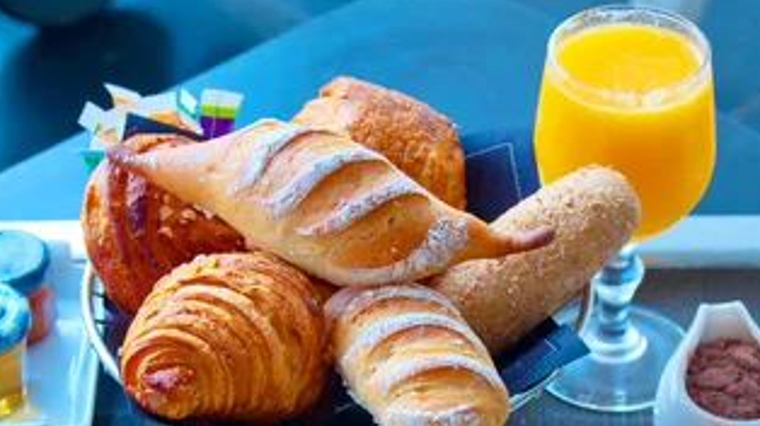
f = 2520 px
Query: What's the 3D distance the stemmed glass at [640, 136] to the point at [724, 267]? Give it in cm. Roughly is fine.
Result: Best guess: 13 centimetres.
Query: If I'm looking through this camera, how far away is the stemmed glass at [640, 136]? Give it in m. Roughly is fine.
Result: Its depth is about 1.05 metres.
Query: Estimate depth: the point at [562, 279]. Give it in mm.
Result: The point at [562, 279] sits about 1008 millimetres away.
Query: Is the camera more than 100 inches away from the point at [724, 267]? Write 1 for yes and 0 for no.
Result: 0
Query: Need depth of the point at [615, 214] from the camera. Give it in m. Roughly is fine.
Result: The point at [615, 214] sits about 1.01 metres away.
